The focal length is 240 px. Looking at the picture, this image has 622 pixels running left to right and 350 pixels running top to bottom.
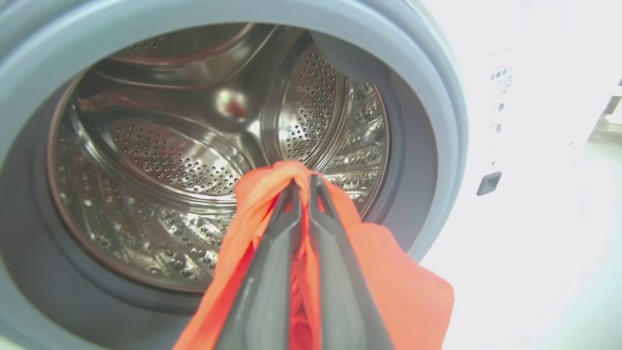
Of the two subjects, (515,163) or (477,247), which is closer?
(515,163)

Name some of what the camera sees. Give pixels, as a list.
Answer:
- steel drum (169, 160)

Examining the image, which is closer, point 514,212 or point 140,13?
point 140,13

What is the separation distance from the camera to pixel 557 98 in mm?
166

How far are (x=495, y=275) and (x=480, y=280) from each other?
0.023m

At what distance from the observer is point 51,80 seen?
88 mm

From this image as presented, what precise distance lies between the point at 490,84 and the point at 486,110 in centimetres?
1.9

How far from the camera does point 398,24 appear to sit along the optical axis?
0.387 ft

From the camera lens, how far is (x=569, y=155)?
0.658 feet

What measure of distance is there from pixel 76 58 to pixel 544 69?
0.252 m

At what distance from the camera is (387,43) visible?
122 millimetres

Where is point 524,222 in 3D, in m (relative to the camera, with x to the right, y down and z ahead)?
(0.229, 0.057, 0.246)

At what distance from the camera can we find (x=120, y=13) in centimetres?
8.4

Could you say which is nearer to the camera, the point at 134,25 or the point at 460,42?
the point at 134,25

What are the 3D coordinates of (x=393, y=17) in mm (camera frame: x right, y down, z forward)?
(41, -74, 115)

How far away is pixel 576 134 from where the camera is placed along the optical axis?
0.612 ft

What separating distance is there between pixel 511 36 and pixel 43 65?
0.738 feet

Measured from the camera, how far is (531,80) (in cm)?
15.3
